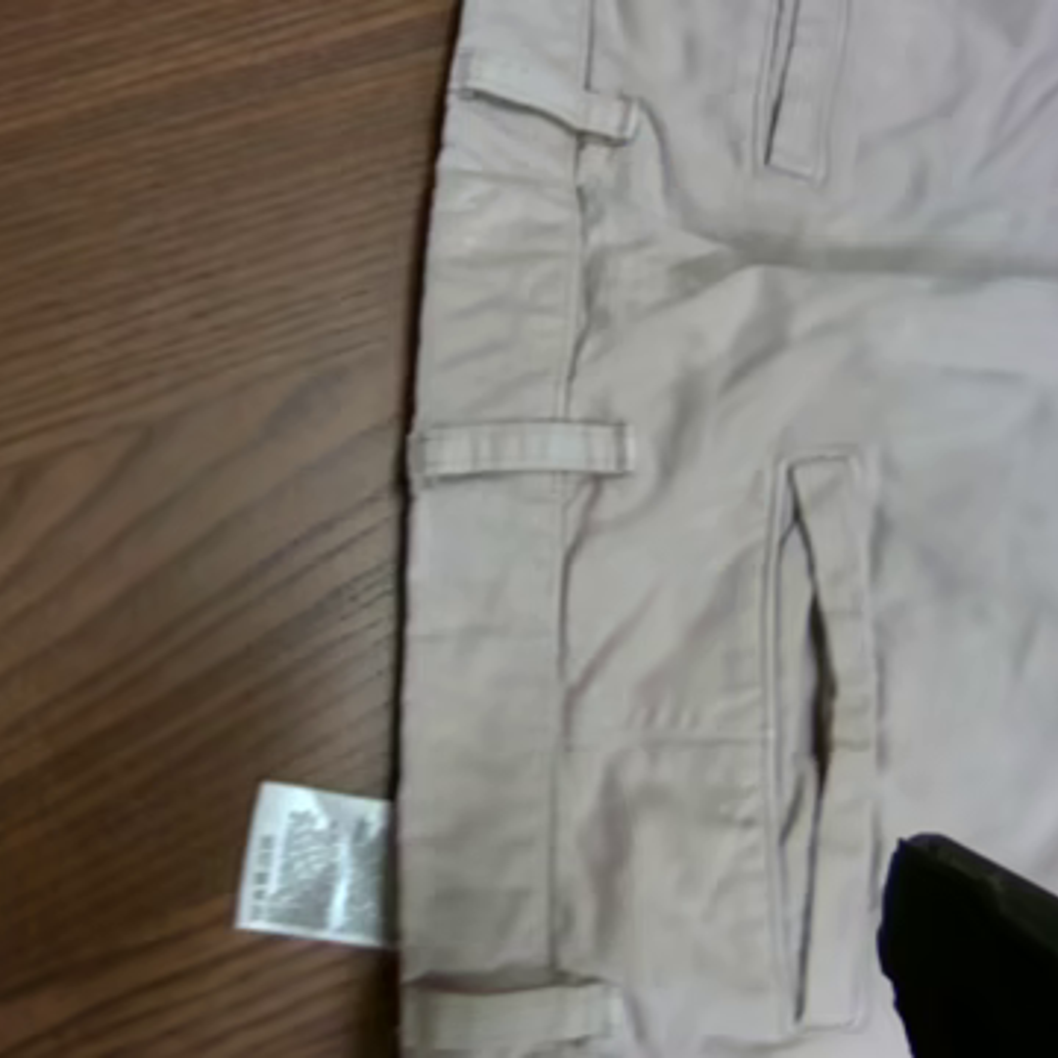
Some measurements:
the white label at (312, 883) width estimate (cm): 4
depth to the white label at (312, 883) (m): 0.24
